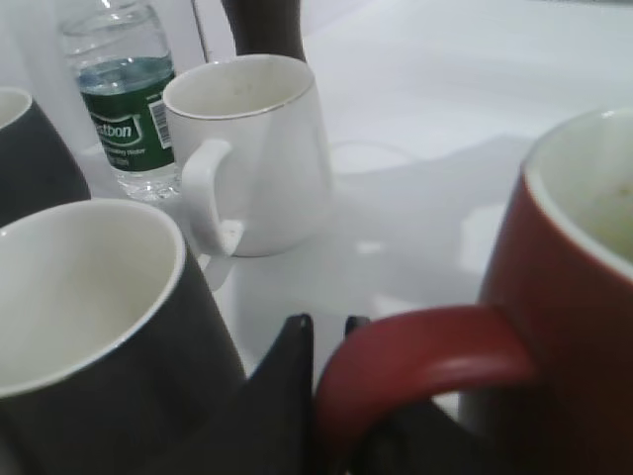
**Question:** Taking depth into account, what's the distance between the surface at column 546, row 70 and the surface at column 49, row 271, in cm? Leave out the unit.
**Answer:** 43.0

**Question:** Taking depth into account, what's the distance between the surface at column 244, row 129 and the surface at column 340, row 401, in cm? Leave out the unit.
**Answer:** 17.6

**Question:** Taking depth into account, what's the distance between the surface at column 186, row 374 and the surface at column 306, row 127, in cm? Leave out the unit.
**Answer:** 14.2

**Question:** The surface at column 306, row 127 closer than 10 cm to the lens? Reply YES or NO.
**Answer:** NO

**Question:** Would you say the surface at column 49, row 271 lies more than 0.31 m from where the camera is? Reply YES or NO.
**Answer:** NO

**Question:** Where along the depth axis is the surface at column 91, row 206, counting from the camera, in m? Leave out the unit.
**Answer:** 0.177

